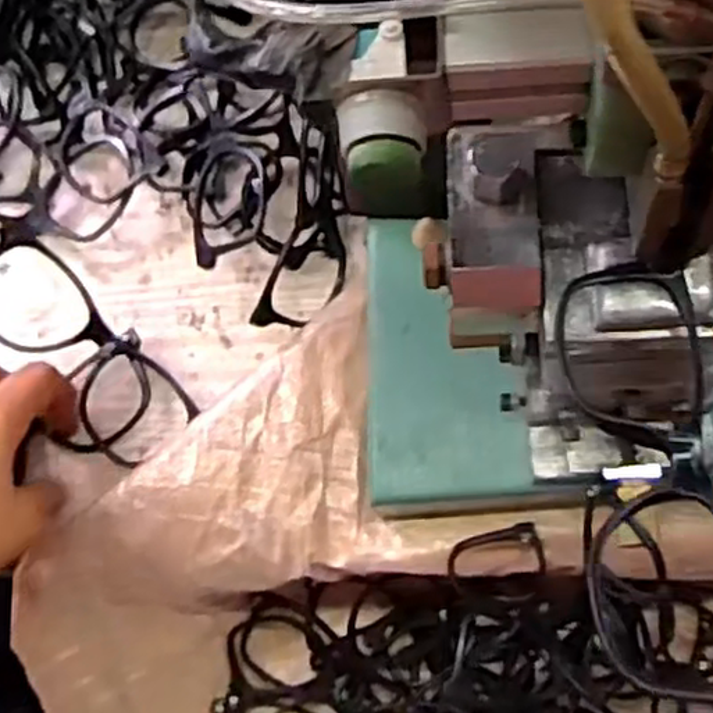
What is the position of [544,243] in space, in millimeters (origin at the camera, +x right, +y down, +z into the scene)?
(66, -40, 306)

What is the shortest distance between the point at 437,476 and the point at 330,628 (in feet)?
0.543

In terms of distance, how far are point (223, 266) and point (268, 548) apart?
0.157 m

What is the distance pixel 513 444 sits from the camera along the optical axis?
0.415 meters

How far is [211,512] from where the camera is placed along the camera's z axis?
1.549ft

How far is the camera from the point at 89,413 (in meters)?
0.504

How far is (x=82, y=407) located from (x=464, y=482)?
203 millimetres

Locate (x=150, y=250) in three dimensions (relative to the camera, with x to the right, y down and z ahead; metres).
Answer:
(-0.114, -0.063, 0.541)

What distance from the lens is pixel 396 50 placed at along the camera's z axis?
9.22 inches

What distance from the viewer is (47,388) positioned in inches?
18.67

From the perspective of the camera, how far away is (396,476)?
44.0cm

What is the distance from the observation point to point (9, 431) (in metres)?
0.437

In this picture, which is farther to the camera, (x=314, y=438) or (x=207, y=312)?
(x=207, y=312)

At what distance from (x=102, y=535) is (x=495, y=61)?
0.345 metres

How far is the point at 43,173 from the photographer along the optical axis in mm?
552

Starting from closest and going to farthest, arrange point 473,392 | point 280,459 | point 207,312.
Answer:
point 473,392, point 280,459, point 207,312

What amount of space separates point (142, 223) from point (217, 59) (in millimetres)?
307

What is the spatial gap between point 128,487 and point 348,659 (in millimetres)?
164

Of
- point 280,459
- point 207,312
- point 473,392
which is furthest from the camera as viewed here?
point 207,312

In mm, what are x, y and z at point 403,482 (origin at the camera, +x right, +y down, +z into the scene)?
(25, 58, 439)

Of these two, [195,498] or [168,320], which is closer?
[195,498]

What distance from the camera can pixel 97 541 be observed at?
1.602 feet
